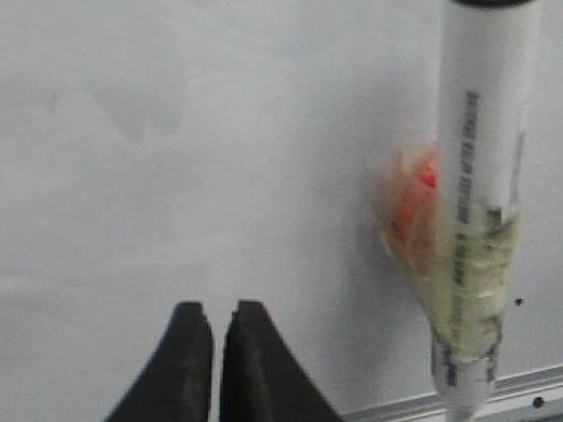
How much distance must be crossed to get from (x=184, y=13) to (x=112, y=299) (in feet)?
0.26

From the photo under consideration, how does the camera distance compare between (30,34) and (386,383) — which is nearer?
(30,34)

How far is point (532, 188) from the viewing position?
0.629 feet

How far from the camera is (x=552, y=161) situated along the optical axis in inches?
7.38

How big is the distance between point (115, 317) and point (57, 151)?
53mm

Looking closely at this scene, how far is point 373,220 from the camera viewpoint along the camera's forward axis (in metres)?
0.18

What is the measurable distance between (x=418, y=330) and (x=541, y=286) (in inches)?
1.46

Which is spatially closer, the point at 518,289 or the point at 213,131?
the point at 213,131

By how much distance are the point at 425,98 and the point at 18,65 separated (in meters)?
0.09

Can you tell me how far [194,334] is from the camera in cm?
10.0

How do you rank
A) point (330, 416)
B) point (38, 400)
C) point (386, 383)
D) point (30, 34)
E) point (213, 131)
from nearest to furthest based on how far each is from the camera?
point (330, 416) < point (30, 34) < point (213, 131) < point (38, 400) < point (386, 383)

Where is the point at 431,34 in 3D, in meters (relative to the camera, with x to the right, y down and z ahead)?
(0.032, -0.038, 0.156)

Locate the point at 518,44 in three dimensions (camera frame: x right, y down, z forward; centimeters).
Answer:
(4.8, -3.4, 15.0)

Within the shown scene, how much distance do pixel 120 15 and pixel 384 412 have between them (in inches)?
6.20

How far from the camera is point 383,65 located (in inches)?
6.15

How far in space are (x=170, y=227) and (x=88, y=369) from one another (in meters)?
0.05

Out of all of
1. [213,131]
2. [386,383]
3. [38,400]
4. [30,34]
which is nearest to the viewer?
[30,34]

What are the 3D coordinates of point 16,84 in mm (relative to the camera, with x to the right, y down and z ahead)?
(-52, -25, 138)

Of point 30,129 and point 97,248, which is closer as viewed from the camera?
point 30,129

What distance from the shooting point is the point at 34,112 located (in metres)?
0.14

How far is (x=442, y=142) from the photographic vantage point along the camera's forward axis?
166mm

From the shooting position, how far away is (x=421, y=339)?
0.22m

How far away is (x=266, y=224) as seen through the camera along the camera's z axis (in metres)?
0.18
